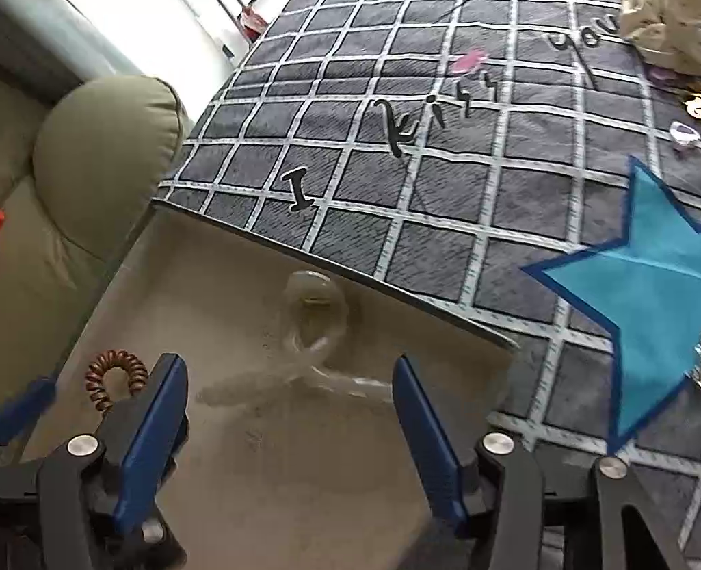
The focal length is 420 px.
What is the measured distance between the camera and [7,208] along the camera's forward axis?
2.030 feet

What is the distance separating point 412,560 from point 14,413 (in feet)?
0.688

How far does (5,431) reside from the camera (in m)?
0.155

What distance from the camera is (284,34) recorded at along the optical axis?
1.010 ft

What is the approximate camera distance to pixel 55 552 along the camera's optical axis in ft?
0.142

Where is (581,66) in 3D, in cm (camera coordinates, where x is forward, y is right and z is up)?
(20.0, 14.4, 12.5)

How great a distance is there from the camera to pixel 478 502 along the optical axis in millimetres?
70

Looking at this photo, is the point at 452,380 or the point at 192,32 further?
the point at 192,32

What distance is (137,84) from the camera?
0.473 m

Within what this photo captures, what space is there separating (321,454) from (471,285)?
9.7 centimetres

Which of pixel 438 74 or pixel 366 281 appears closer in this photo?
pixel 366 281

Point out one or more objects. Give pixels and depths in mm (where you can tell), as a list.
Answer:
- clear plastic hair clip (307, 337)
- tray (321, 269): 171 mm
- hair tie (115, 378)
- grey checked bedspread (437, 77): 232 mm

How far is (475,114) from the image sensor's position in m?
0.213

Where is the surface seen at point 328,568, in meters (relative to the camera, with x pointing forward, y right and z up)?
(0.147, -0.004, -0.119)

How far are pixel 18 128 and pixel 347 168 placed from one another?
0.929 meters

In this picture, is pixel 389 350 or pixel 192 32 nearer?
pixel 389 350

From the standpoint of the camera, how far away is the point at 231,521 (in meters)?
0.167

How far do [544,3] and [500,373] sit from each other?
0.852 ft
